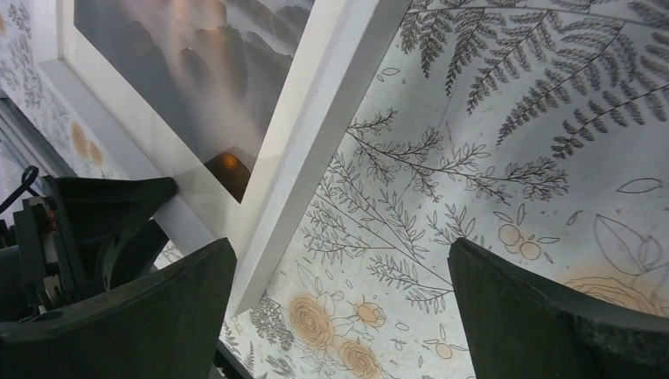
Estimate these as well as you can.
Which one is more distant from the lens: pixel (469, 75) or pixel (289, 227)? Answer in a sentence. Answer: In terms of distance to the camera, between pixel (469, 75) and pixel (289, 227) the larger belongs to pixel (289, 227).
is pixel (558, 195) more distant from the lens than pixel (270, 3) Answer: No
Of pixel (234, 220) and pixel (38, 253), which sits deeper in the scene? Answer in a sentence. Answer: Ranking pixel (234, 220) and pixel (38, 253) by depth, the farther comes out as pixel (234, 220).
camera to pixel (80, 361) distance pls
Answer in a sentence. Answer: From the lens, pixel (80, 361) is about 64 millimeters away.
